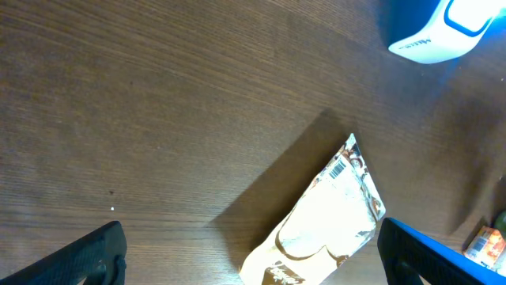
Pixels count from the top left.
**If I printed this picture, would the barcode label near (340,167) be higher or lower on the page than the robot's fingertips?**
higher

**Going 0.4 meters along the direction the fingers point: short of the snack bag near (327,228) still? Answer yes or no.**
no

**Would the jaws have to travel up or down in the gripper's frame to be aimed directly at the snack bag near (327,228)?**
down

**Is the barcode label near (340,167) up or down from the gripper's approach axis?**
down

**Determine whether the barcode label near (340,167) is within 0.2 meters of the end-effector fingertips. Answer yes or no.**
no

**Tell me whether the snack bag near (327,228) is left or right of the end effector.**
right

